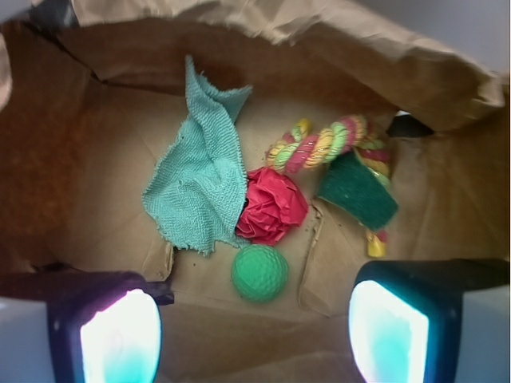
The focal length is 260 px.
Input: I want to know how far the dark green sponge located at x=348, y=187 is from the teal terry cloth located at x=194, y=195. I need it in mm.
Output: about 108 mm
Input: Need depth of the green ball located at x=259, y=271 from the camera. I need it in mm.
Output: about 172 mm
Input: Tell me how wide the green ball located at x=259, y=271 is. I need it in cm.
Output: about 3.8 cm
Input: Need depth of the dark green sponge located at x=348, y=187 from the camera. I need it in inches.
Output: about 6.7 in
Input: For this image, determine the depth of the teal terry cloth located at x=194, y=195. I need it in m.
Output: about 0.195 m
